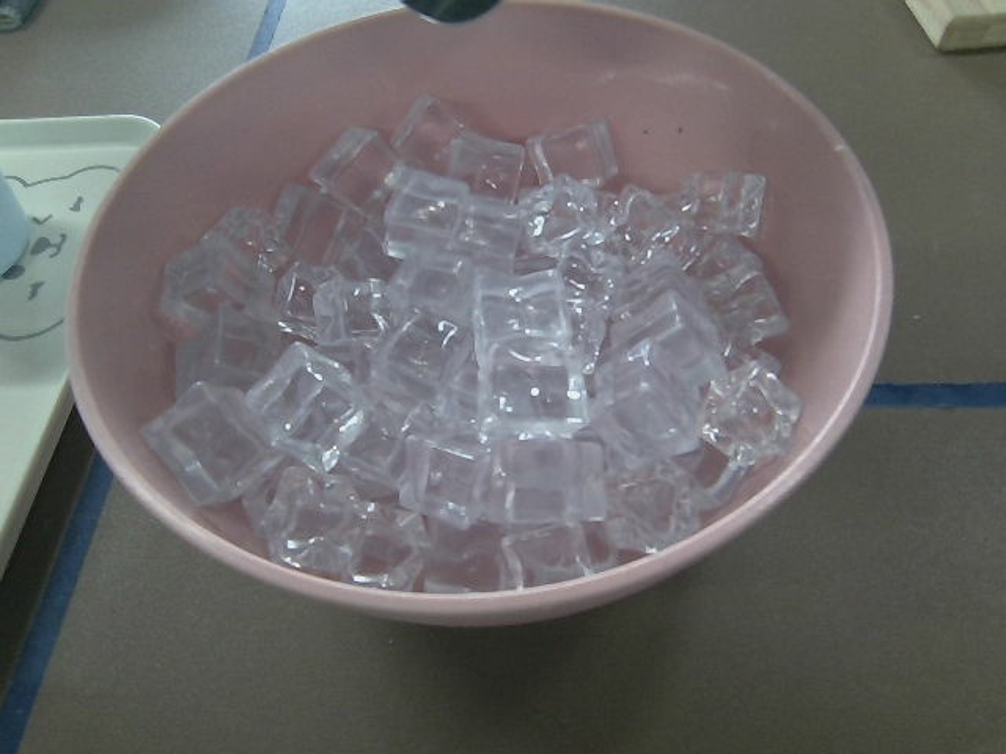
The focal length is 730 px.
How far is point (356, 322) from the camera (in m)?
0.21
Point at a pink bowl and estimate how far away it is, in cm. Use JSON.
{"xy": [689, 106], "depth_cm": 23.1}
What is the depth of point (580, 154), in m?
0.25
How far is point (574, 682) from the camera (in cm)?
21.2
